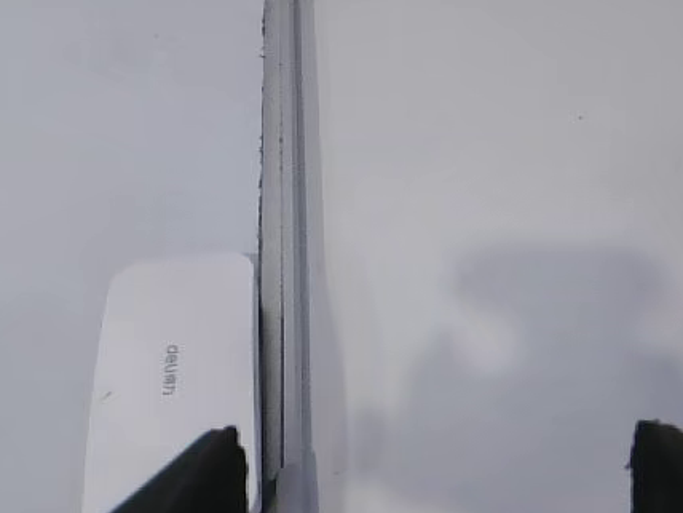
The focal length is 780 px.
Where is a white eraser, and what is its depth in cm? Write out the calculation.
Location: (179, 333)
Endpoints: (94, 389), (257, 389)
Size in the image = 257 − 94 = 163 px
Actual size ≈ 6.3 cm
Depth = focal length × actual size ÷ size in the image = 780 × 6.3 ÷ 163 = 30.1 cm
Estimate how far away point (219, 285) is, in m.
0.339
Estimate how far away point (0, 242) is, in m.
0.394
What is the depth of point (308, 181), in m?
0.426
